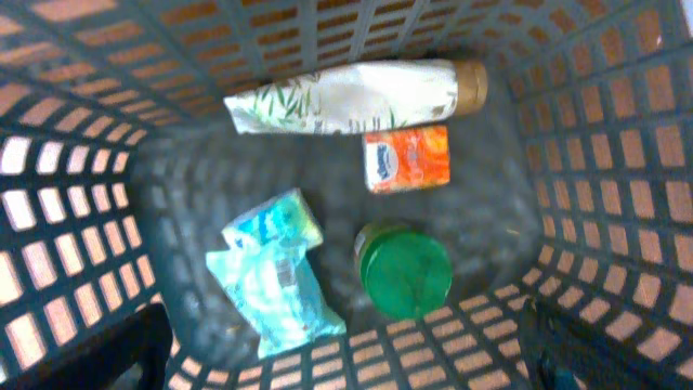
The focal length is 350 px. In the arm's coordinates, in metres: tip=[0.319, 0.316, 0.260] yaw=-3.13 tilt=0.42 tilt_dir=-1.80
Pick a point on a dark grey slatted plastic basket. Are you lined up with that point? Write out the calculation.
Dark grey slatted plastic basket: pixel (121, 69)
Where the gripper would land: (320, 219)
Offset right in the picture ≈ -0.109 m
Offset up in the picture ≈ 0.094 m
Picture right, in the arm's axes = (cos(yaw), sin(yaw)) = (cos(-3.13), sin(-3.13)) = (-1.000, -0.012)
Picture up, in the arm's axes = (-sin(yaw), cos(yaw)) = (0.012, -1.000)
Move = offset right · picture right + offset up · picture up = -0.109 · (-1.000, -0.012) + 0.094 · (0.012, -1.000) = (0.110, -0.093) m
New position = tip + move = (0.319, 0.316) + (0.110, -0.093) = (0.429, 0.223) m
Length of the move = √(0.110² + (-0.093)²) = 0.144 m
Lined up (within 0.02 m)? 0.144 ≥ 0.02, so no
